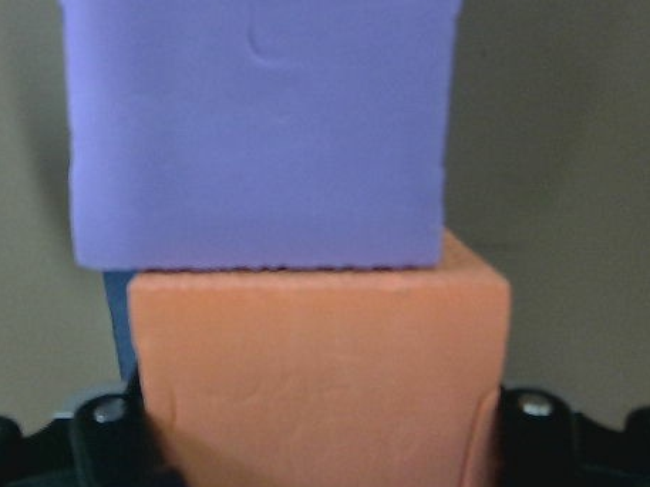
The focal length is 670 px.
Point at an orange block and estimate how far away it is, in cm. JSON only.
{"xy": [315, 389], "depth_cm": 10.4}
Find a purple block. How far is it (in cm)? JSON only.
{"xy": [258, 56], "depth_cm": 9.6}
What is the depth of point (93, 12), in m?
0.094
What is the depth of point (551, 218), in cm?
16.8
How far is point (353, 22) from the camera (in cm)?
9.4
